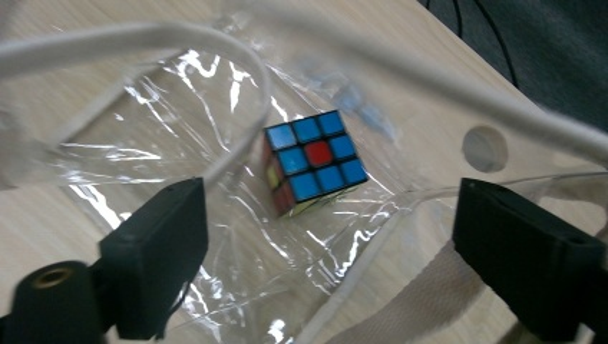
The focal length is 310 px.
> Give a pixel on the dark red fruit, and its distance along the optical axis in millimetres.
There isn't a dark red fruit in this view.
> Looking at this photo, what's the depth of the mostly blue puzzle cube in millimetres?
Approx. 214 mm
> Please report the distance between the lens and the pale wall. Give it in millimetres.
I can't find the pale wall in this picture.
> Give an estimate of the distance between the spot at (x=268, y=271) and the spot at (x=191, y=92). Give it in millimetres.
Approx. 165 mm
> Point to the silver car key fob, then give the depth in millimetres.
I don't see the silver car key fob anywhere in the frame.
